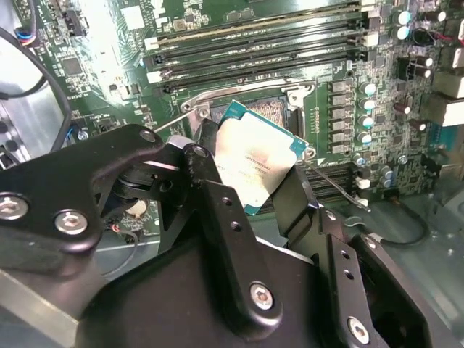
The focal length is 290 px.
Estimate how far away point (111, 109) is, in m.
0.224
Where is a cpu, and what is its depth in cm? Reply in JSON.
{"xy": [257, 163], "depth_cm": 14.7}
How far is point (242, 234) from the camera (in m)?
0.077
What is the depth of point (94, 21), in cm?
19.5
